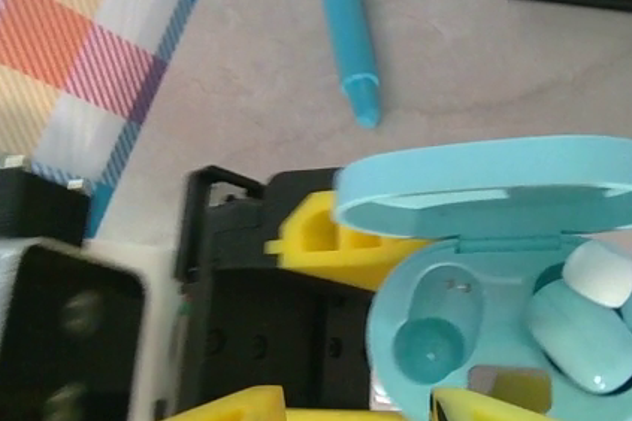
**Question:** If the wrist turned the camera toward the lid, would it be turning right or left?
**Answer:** Right

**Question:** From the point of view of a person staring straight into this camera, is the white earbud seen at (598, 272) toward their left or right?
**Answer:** Left

